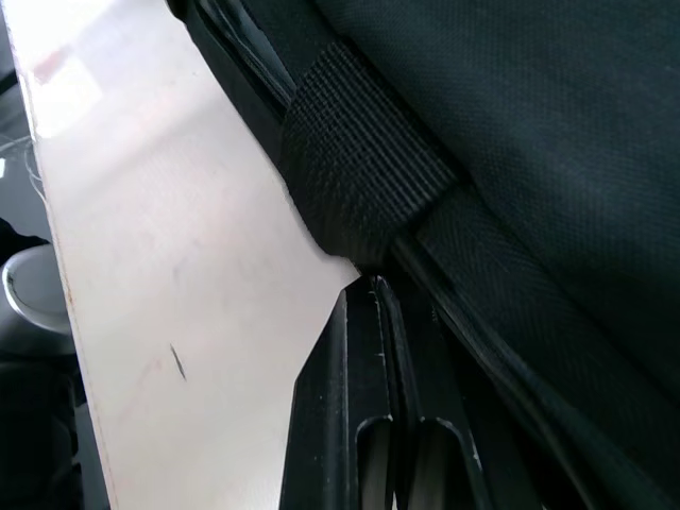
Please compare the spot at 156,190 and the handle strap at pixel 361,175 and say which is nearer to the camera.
The handle strap at pixel 361,175.

